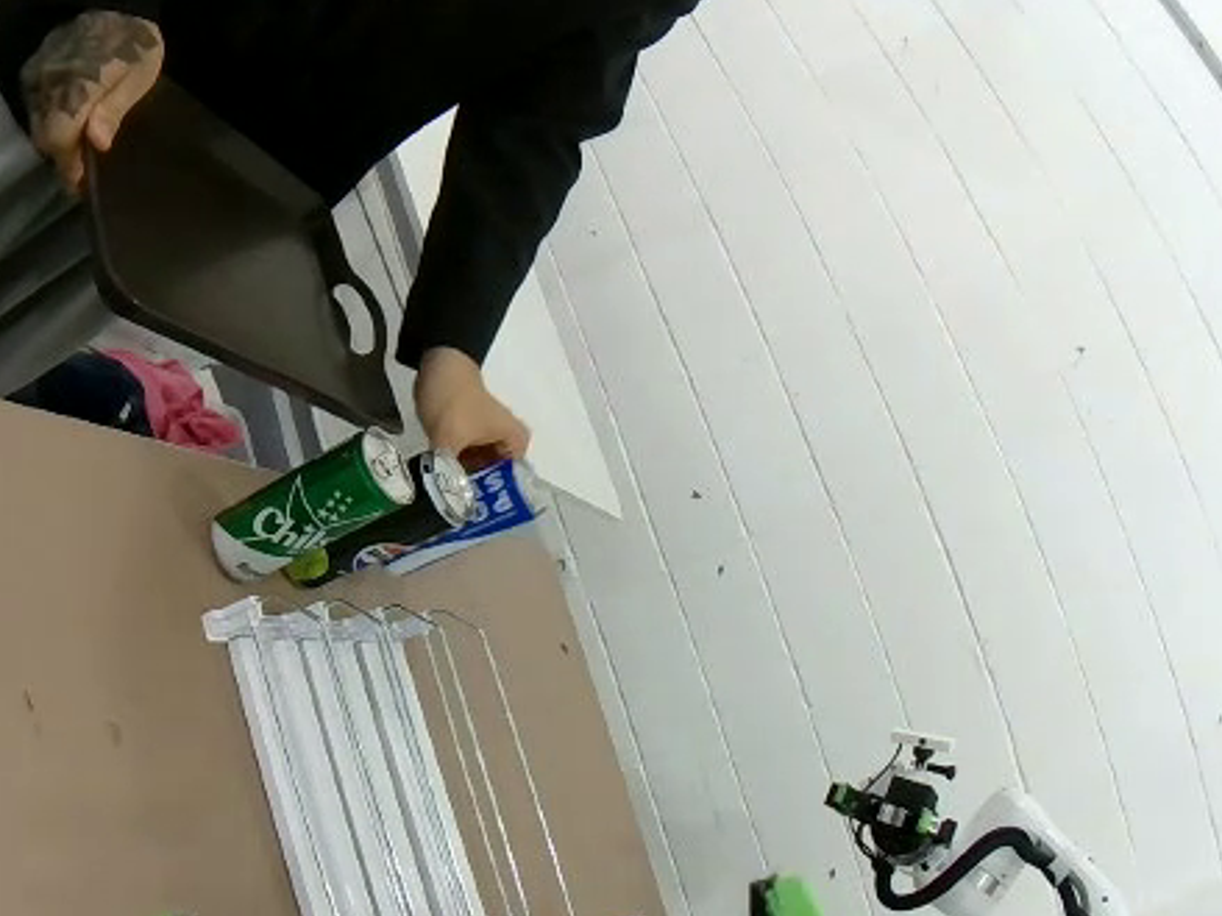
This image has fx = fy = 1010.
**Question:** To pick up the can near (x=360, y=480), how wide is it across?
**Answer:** 4.7cm

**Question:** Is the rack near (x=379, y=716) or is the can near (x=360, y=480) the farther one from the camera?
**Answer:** the rack

